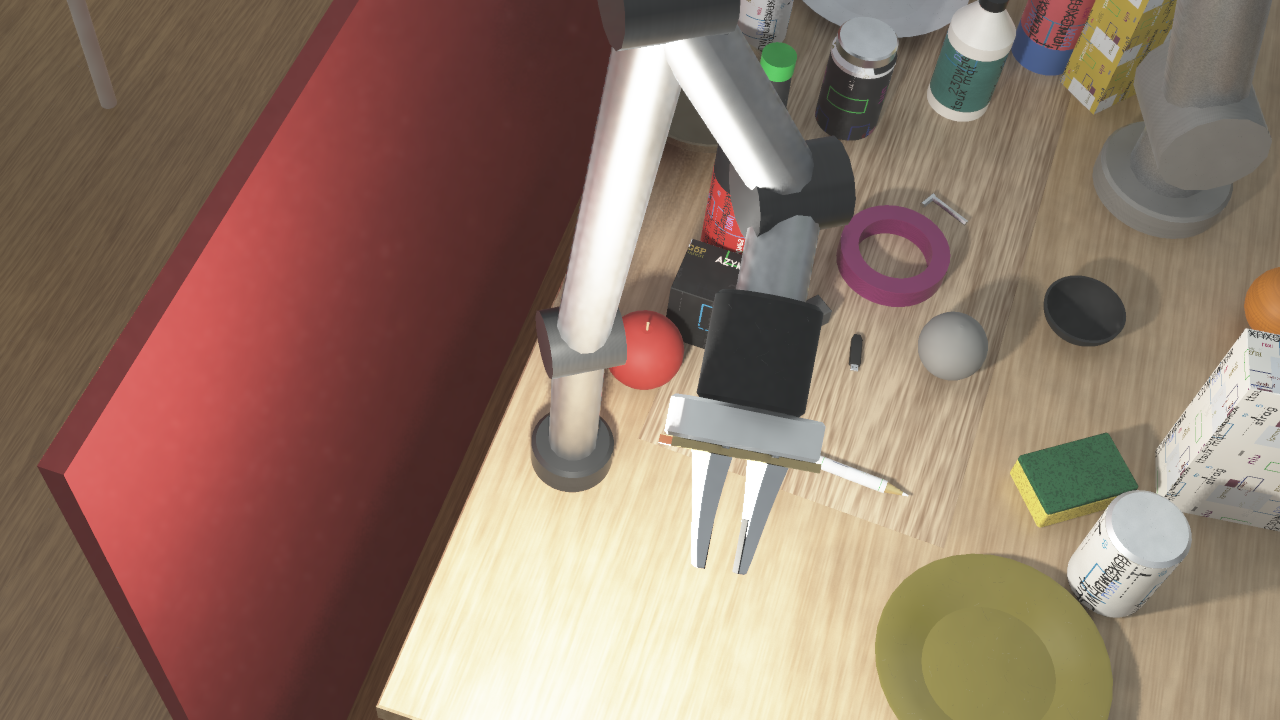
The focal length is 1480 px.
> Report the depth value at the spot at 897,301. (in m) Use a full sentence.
The depth of the spot at 897,301 is 1.49 meters.
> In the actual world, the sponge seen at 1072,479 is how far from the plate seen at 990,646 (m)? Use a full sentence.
The plate seen at 990,646 lies at a distance from the sponge seen at 1072,479 of about 0.18 meters.
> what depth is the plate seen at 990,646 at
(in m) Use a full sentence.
Seen from the camera, the plate seen at 990,646 lies at a depth of 1.29 meters.
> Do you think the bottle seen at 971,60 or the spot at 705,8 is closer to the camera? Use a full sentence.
The nearer to the camera, of the bottle seen at 971,60 and the spot at 705,8, is the spot at 705,8.
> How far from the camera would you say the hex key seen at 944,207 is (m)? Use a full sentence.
The hex key seen at 944,207 lies at roughly 1.57 meters from the camera.
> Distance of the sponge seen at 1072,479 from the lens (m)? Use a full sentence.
The camera is separated from the sponge seen at 1072,479 by 1.36 meters.
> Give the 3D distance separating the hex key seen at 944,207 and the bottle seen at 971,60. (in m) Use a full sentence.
The hex key seen at 944,207 and the bottle seen at 971,60 are 0.16 meters apart.
